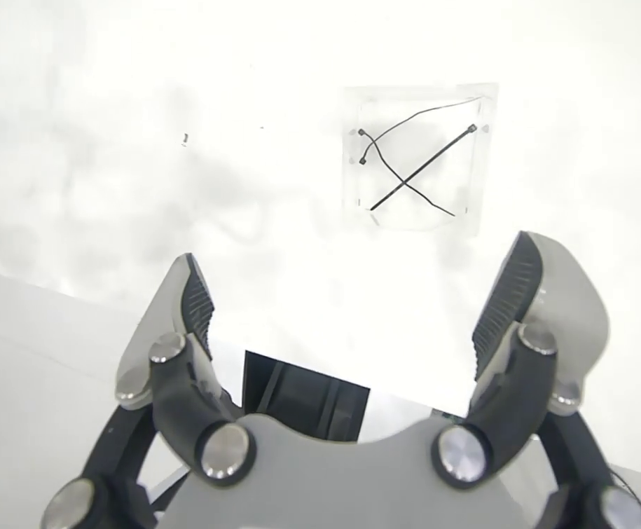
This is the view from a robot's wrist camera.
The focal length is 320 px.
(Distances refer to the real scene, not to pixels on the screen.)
1. How long would a straight line from the point at [598, 372] to the point at [68, 329] be?
2010 mm
2. Give me the range from the camera to the point at [68, 329].
1657 mm
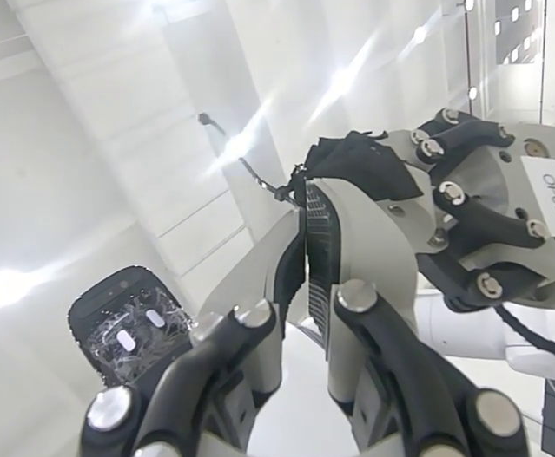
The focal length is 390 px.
3. How long would a straight line from the point at [103, 3] to the point at [134, 128] be?
1521 mm
4. Give me the range from the camera to the point at [72, 403].
5002 mm
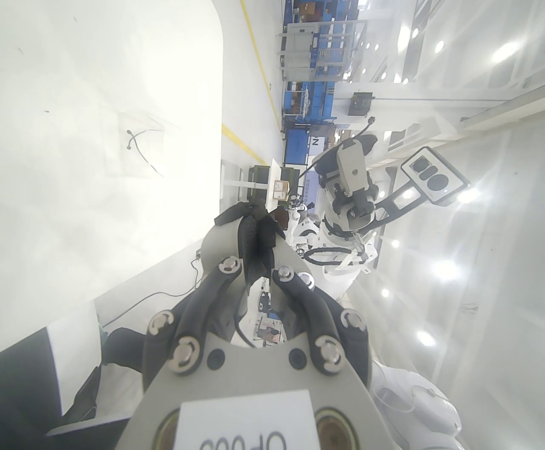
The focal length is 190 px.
5. How long would a straight line from the point at [460, 284] to the point at [62, 185] be?
5187 mm
6. Give me the range from the camera to the point at [310, 38].
4201 mm
